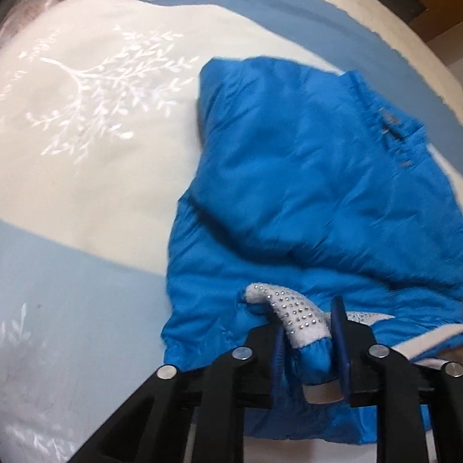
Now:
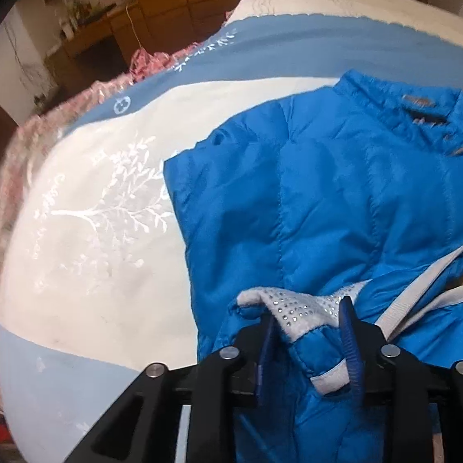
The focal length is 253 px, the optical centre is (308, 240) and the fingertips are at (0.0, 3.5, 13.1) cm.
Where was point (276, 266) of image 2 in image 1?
[281, 174]
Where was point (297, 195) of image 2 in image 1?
[311, 135]
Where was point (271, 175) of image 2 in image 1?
[295, 112]
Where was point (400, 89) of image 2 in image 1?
[381, 102]
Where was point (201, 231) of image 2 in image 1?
[240, 121]
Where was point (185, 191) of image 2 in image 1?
[233, 88]
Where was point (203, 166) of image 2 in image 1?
[256, 77]
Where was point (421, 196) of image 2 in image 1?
[375, 179]
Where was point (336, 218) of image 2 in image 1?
[324, 167]
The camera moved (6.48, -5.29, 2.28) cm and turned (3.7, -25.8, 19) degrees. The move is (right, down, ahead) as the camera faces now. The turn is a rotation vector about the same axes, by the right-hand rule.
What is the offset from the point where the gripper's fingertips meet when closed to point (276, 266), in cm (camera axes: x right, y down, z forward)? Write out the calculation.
Match in image 1: (281, 174)
Lens distortion: small
With the camera's turn undone = (281, 174) rotated by (-3.7, 25.8, -19) degrees = (377, 182)
Disparity in x = 377 - 276 = 101 px
Pixels from centre = 377 - 308 = 69 px
Depth = (focal length * move right - pixels from centre * move ahead) / disparity = (253 * 6.48 - 69 * 2.28) / 101 = (1639.44 - 157.32) / 101 = 1482.12 / 101 = 14.7 cm
Right of the camera = (x - centre x) * depth / focal length = (276 - 308) * 14.7 / 253 = -1.9 cm
Down from the camera = (y - centre y) * depth / focal length = (266 - 240) * 14.7 / 253 = 1.5 cm
Offset = (right, down, depth) - fingertips = (-1.9, 1.5, 14.7) - (0.0, 3.5, 13.1) = (-1.9, -2.0, 1.6) cm
If I closed now, would that point be between the fingertips? no
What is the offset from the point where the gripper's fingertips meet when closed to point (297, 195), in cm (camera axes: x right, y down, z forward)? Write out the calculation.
Match in image 1: (311, 135)
Lens distortion: small
With the camera's turn undone = (311, 135) rotated by (-3.7, 25.8, -19) degrees = (394, 132)
Disparity in x = 394 - 297 = 97 px
Pixels from centre = 394 - 308 = 86 px
Depth = (focal length * move right - pixels from centre * move ahead) / disparity = (253 * 6.48 - 86 * 2.28) / 97 = (1639.44 - 196.08) / 97 = 1443.36 / 97 = 14.9 cm
Right of the camera = (x - centre x) * depth / focal length = (297 - 308) * 14.9 / 253 = -0.6 cm
Down from the camera = (y - centre y) * depth / focal length = (195 - 240) * 14.9 / 253 = -2.7 cm
Offset = (right, down, depth) - fingertips = (-0.6, -2.7, 14.9) - (0.0, 3.5, 13.1) = (-0.6, -6.2, 1.8) cm
If I closed now, would that point be between the fingertips? no
